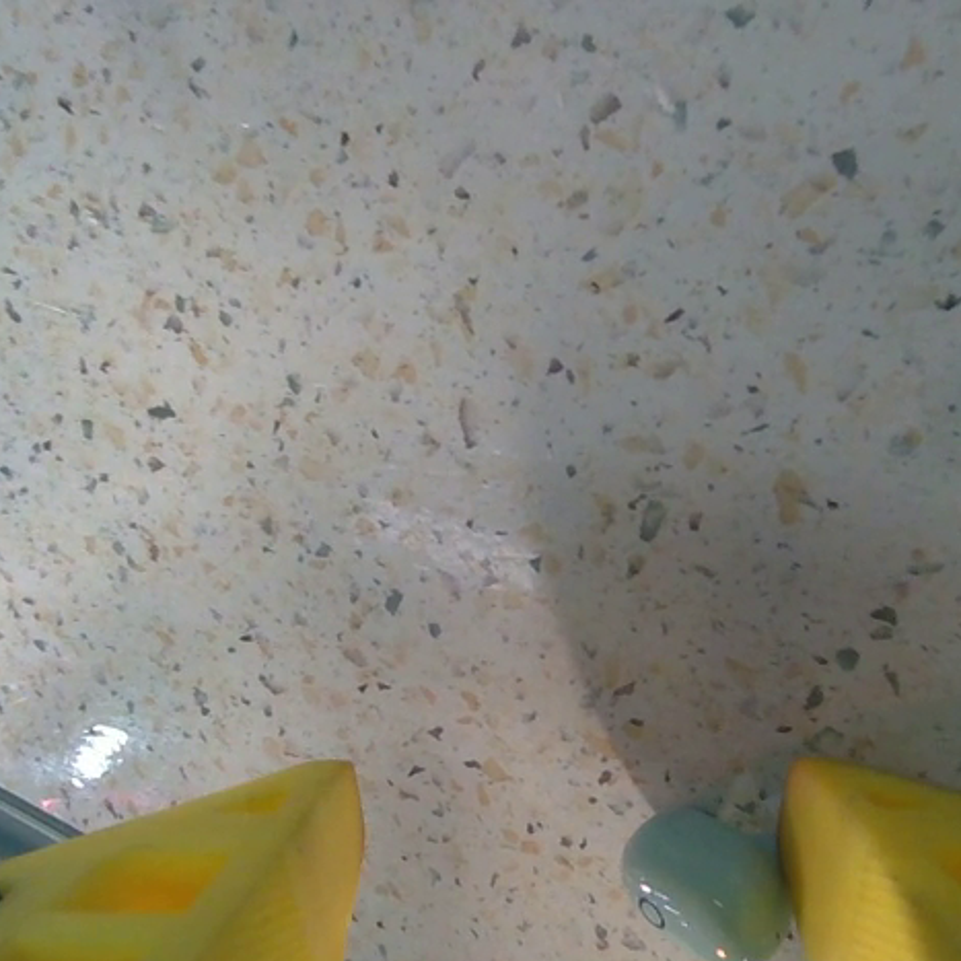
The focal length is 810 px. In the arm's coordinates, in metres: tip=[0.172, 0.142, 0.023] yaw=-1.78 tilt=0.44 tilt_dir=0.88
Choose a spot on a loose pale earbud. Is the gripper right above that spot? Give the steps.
Loose pale earbud: at (706, 890)
Where the gripper would land: (617, 734)
Error right in the picture ≈ 0.015 m
Error up in the picture ≈ -0.012 m
Picture right, in the arm's axes = (cos(yaw), sin(yaw)) = (cos(-1.78), sin(-1.78)) = (-0.208, -0.978)
Picture up, in the arm's axes = (-sin(yaw), cos(yaw)) = (0.978, -0.208)
Move = error right × picture right + error up × picture up = 0.015 × (-0.208, -0.978) + (-0.012) × (0.978, -0.208) = (-0.015, -0.012) m
New position = tip + move = (0.172, 0.142) + (-0.015, -0.012) = (0.157, 0.130) m
Length of the move = √((-0.015)² + (-0.012)²) = 0.019 m
Lined up (within 0.02 m)? 0.019 < 0.02, so yes
